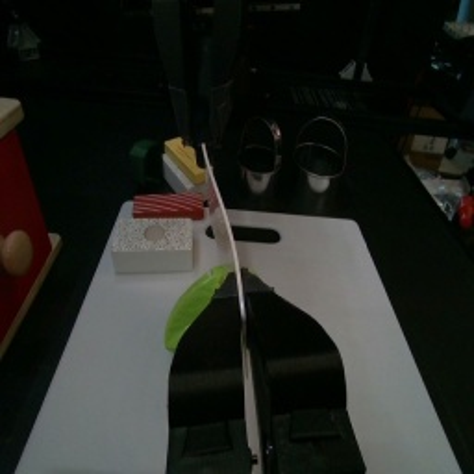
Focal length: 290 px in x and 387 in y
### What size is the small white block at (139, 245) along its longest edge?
It's about 76 mm long.

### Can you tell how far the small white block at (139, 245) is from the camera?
Around 279 mm.

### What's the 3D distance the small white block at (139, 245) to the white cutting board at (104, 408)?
About 114 mm.

